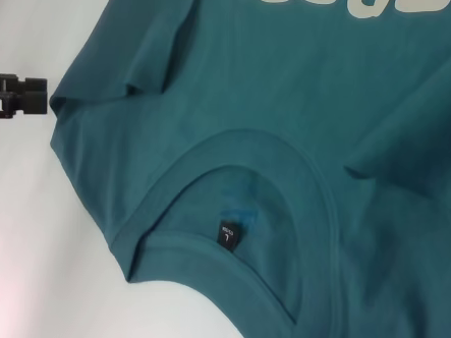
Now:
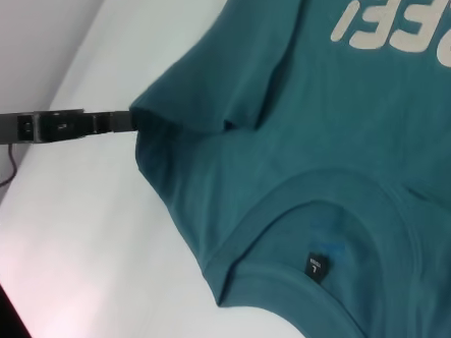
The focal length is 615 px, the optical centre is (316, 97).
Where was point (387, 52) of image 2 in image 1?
[296, 4]
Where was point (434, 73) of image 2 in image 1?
[344, 25]
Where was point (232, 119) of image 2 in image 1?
[135, 83]
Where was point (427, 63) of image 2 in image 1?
[337, 15]
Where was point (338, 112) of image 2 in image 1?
[248, 71]
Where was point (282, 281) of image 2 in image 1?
[194, 252]
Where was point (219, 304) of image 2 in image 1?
[128, 280]
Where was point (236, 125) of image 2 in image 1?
[141, 89]
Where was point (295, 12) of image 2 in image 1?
out of view
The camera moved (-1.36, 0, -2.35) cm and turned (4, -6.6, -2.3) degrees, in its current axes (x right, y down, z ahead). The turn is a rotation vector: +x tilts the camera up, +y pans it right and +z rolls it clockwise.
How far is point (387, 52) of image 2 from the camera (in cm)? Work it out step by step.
Match in image 1: (296, 4)
Lens distortion: small
Corrected for the turn = (296, 4) rotated by (-4, 6.6, 2.3) degrees = (370, 48)
Shift in x = 370 - 387 = -17 px
Pixels from centre = 370 - 316 = 54 px
Depth = (focal length * move right - pixels from centre * move ahead) / shift = (615 * (-1.36) - 54 * (-2.35)) / (-17) = (-836.4 - (-126.9)) / (-17) = -709.5 / (-17) = 41.7 cm
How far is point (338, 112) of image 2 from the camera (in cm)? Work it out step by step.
Match in image 1: (248, 71)
Lens distortion: small
Corrected for the turn = (248, 71) rotated by (-4, 6.6, 2.3) degrees = (319, 113)
Shift in x = 319 - 338 = -19 px
Pixels from centre = 319 - 316 = 3 px
Depth = (focal length * move right - pixels from centre * move ahead) / shift = (615 * (-1.36) - 3 * (-2.35)) / (-19) = (-836.4 - (-7.05)) / (-19) = -829.35 / (-19) = 43.6 cm
